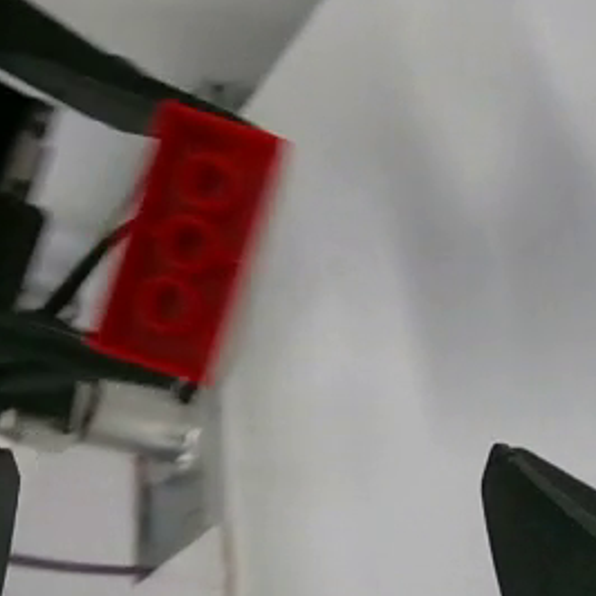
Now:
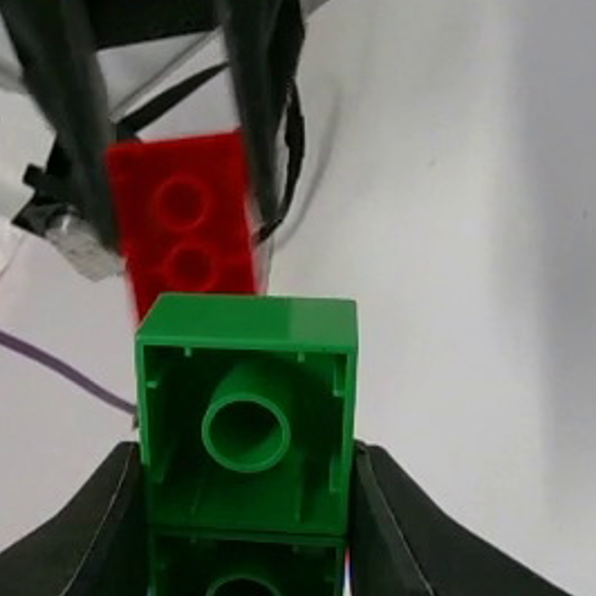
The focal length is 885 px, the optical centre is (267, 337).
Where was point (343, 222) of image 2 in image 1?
[273, 340]
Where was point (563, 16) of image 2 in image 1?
[413, 101]
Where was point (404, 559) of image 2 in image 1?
on the gripper
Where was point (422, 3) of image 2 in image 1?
[301, 115]
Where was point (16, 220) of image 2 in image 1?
out of view
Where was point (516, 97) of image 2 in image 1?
[390, 186]
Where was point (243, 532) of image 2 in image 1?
moved
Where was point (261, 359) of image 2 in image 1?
moved
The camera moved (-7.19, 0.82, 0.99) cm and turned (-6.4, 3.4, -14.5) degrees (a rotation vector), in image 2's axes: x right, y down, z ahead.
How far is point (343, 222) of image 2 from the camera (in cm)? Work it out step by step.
Same point in image 1: (273, 340)
Lens distortion: small
Without the rotation = (273, 340) rotated by (6.4, -3.4, 14.5) degrees = (232, 237)
Shift in x = 232 - 343 = -111 px
Pixels from centre = 232 - 267 = -35 px
Depth = (focal length · move right - pixels from centre · move ahead) / shift = (885 · (-7.19) - (-35) · 0.99) / (-111) = (-6363.15 - (-34.65)) / (-111) = -6328.5 / (-111) = 57.0 cm
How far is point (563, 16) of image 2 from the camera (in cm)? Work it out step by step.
Same point in image 1: (413, 101)
Lens distortion: small
Without the rotation = (413, 101) rotated by (6.4, -3.4, 14.5) degrees = (432, 35)
Shift in x = 432 - 563 = -131 px
Pixels from centre = 432 - 267 = 165 px
Depth = (focal length · move right - pixels from centre · move ahead) / shift = (885 · (-7.19) - 165 · 0.99) / (-131) = (-6363.15 - 163.35) / (-131) = -6526.5 / (-131) = 49.8 cm
